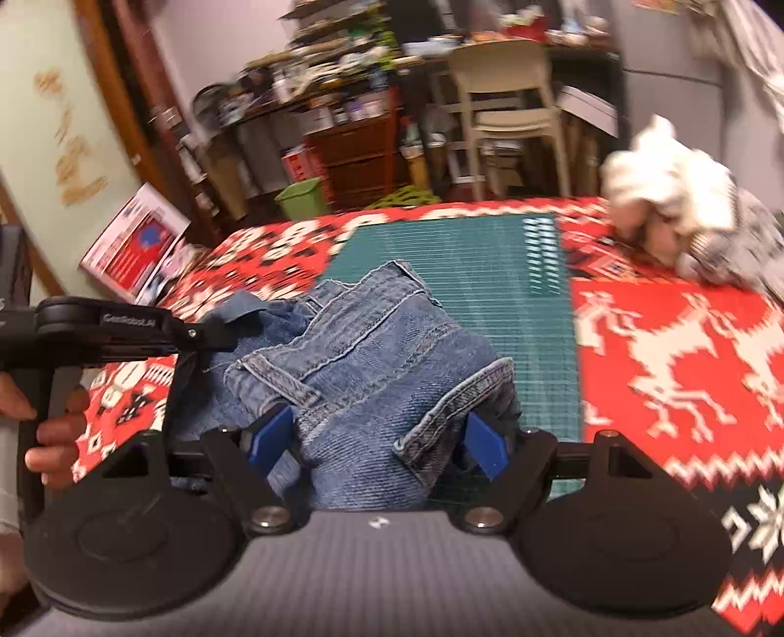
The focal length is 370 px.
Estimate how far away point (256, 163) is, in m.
2.434
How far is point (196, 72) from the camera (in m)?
1.988
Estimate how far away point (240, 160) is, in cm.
244.9
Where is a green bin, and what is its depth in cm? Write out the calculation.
Pixel: (300, 200)
Edge pixels: (280, 206), (322, 195)
Size in pixels = sqrt((322 - 280)^2 + (206 - 195)^2) = 43 px
Physical size: about 23.7 cm
Distance from the camera = focal length * physical size / size in pixels = 370 * 23.7 / 43 = 203.9 cm
